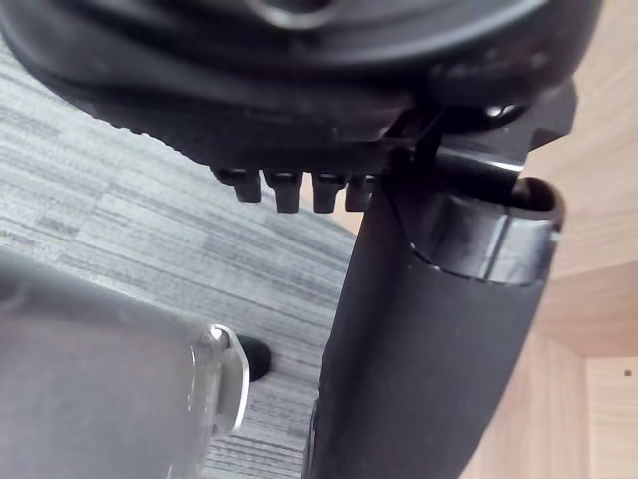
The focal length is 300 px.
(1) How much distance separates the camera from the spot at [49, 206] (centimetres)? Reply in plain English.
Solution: The camera sees the spot at [49, 206] at a depth of 43.6 centimetres.
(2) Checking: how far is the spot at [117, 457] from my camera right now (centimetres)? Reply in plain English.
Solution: In this image, the depth of the spot at [117, 457] is roughly 9.9 centimetres.
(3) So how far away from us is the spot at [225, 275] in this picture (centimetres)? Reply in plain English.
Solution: Relative to the camera, the spot at [225, 275] sits at a depth of 48.7 centimetres.
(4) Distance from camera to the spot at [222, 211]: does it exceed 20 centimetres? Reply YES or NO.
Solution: YES
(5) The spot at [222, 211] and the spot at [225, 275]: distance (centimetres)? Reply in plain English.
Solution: distance from the spot at [222, 211] to the spot at [225, 275] is roughly 11.5 centimetres
